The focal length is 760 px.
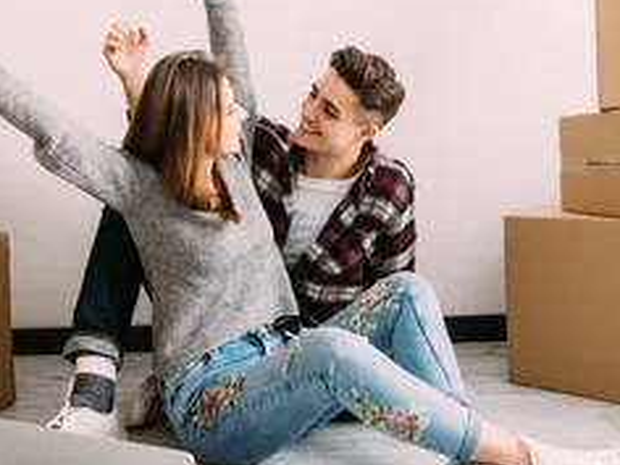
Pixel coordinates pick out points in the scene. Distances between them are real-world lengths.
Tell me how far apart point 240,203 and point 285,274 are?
181 millimetres

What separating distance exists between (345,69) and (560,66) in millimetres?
758

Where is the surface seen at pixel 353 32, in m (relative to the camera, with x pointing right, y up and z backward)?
(0.10, 0.49, -1.84)

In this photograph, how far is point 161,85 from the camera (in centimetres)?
115

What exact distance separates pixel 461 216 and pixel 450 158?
148 millimetres

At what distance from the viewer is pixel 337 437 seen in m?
1.40

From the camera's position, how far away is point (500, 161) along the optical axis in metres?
1.94

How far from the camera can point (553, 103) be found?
1.93m

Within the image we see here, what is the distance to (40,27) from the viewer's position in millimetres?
1748

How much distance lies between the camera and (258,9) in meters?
1.80

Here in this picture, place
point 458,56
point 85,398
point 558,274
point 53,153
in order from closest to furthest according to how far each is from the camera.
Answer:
point 53,153 < point 85,398 < point 558,274 < point 458,56

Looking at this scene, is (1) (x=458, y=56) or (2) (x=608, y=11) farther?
(1) (x=458, y=56)

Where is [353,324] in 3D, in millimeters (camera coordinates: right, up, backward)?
(67, -147, -1285)

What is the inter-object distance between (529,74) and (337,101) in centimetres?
72

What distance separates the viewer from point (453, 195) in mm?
1939

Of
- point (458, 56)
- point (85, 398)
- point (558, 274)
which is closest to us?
point (85, 398)

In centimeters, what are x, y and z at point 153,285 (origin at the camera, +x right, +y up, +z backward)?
(-26, -8, -124)

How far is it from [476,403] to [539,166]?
672 mm

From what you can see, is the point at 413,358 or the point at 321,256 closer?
the point at 413,358

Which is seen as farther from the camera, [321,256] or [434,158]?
[434,158]

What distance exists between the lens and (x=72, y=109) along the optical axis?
178 centimetres

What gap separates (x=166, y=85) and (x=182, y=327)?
38cm

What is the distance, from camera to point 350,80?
1.41 m
